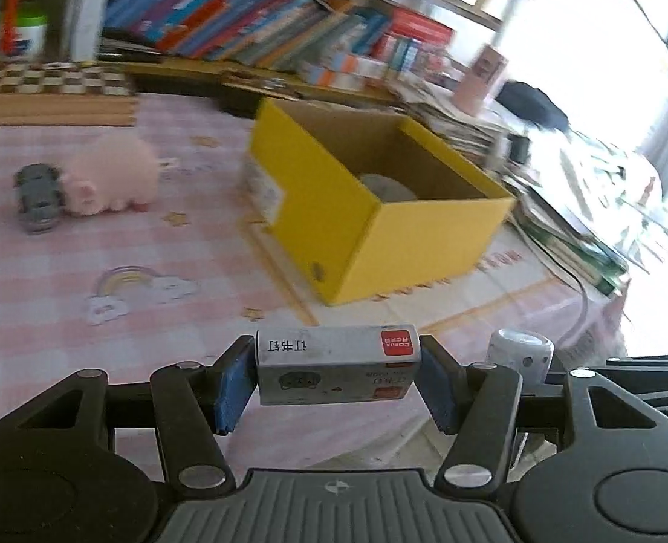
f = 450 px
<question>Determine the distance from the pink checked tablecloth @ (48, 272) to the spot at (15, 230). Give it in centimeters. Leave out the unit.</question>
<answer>6.7</answer>
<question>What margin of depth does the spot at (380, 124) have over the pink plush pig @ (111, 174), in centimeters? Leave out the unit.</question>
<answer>21.8</answer>
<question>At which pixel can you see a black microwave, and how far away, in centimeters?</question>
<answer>No black microwave visible.</answer>
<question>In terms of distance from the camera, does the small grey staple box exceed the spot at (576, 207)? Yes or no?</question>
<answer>No.</answer>
